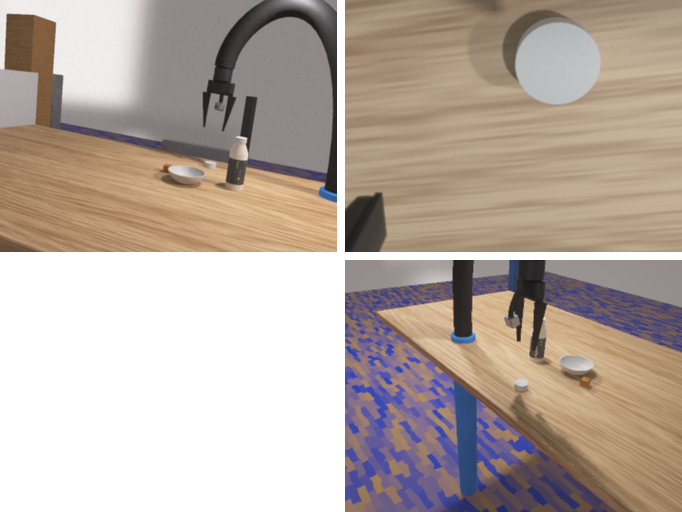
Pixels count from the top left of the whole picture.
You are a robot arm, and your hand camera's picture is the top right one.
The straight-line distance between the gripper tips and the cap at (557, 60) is 11.4 centimetres.
